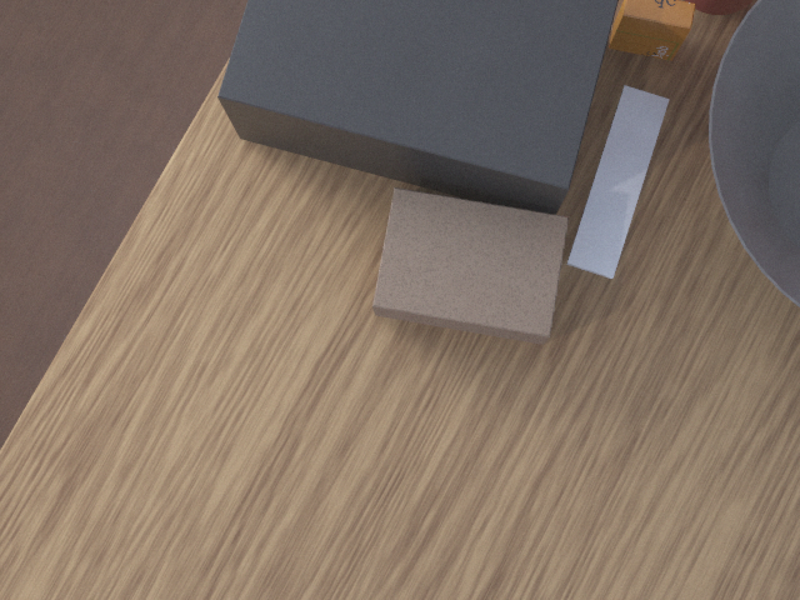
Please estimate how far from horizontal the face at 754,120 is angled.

58 degrees.

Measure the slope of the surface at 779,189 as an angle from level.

0 degrees.

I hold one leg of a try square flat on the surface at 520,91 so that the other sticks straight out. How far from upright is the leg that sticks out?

0 degrees.

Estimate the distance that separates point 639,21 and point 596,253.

5.4 in.

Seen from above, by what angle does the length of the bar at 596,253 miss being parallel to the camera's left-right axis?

71 degrees.

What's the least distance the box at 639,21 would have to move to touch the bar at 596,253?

0.9 in.

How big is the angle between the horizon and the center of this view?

81 degrees.

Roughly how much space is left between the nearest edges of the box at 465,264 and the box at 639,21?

4.7 in.

